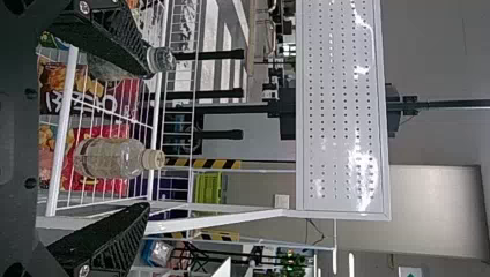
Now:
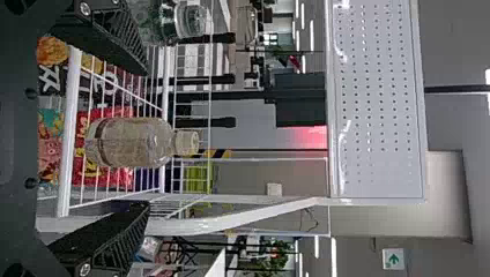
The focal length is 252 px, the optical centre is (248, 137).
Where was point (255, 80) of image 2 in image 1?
[274, 91]
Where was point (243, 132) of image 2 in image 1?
[251, 144]
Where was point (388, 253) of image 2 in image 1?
[405, 272]
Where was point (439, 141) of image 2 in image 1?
[456, 155]
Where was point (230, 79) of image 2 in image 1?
[238, 93]
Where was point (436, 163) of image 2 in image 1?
[451, 178]
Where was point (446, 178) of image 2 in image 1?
[463, 194]
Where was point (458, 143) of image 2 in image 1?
[473, 158]
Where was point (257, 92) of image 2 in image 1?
[261, 107]
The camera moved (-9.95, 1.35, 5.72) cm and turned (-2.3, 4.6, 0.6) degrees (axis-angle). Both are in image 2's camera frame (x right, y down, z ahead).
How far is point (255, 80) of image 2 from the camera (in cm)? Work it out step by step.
In image 1: (274, 91)
Lens distortion: small
Corrected for the turn = (274, 91) rotated by (2.3, -4.6, -0.6) degrees = (253, 81)
Parallax in x = 253 - 255 = -2 px, too small to triangulate
Estimated depth ≈ 887.8 cm
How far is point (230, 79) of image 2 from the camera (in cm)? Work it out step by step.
In image 1: (238, 93)
Lens distortion: small
Corrected for the turn = (238, 93) rotated by (2.3, -4.6, -0.6) degrees = (217, 82)
Parallax in x = 217 - 230 = -13 px
Pixels from centre = 217 - 248 = -31 px
Depth = (focal length * move right - pixels from centre * move ahead) / parallax = (252 * (-9.95) - (-31) * 5.72) / (-13) = (-2507.4 - (-177.32)) / (-13) = -2330.08 / (-13) = 179.2 cm
